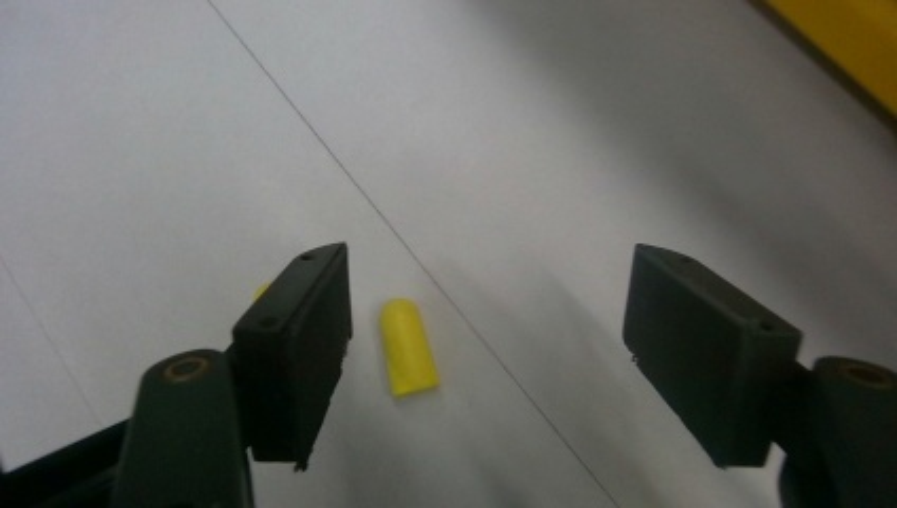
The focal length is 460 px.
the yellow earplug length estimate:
25 mm
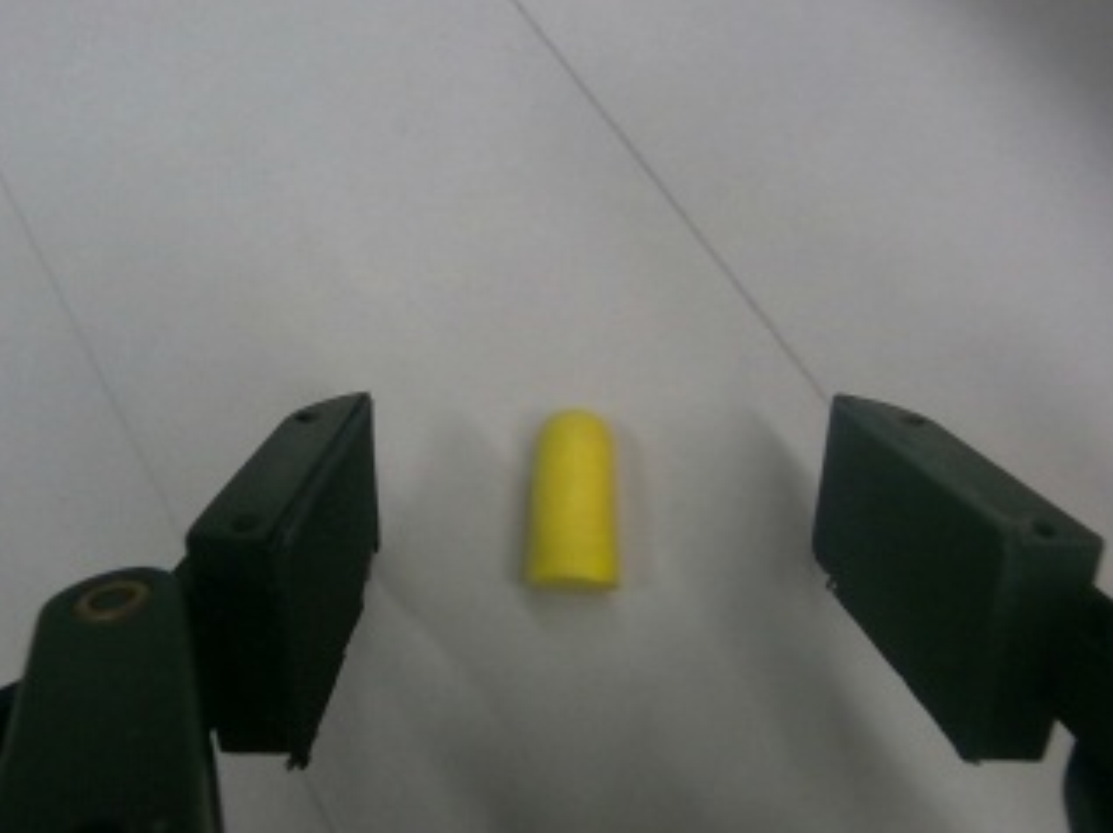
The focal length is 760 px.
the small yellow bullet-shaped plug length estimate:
24 mm
